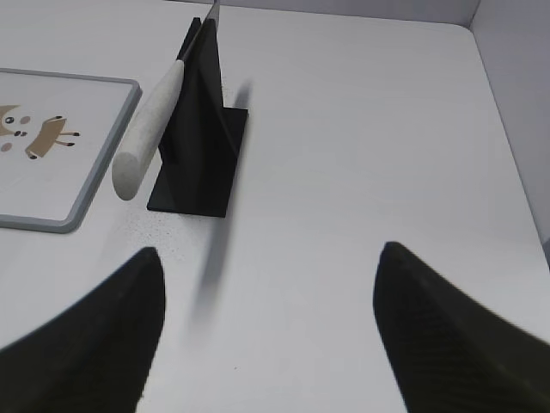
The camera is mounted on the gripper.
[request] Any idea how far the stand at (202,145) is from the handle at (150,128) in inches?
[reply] About 4.9 inches, straight-line.
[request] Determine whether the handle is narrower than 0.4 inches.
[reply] No.
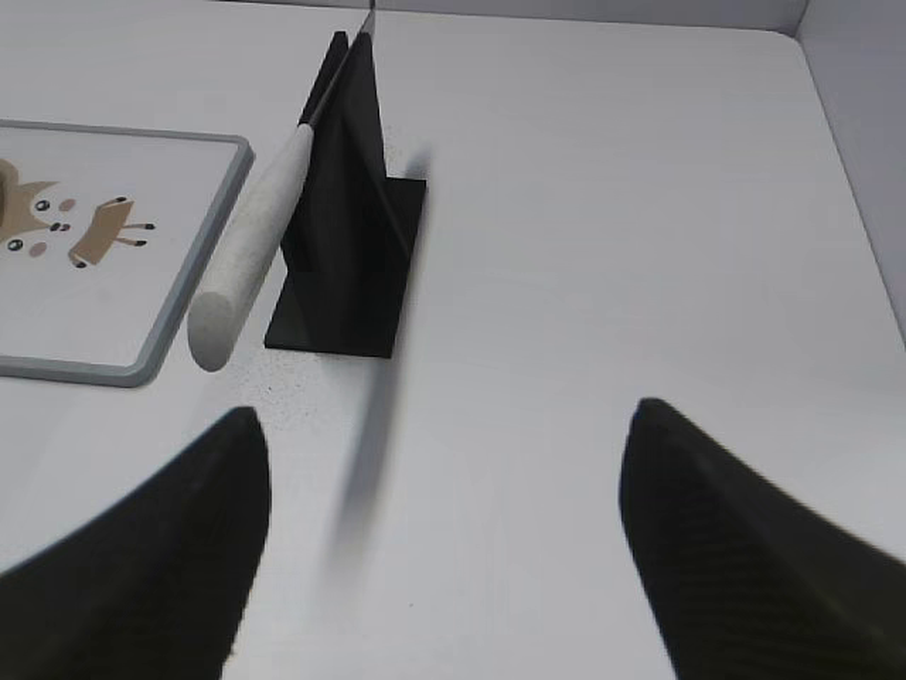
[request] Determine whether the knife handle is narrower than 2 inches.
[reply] Yes.
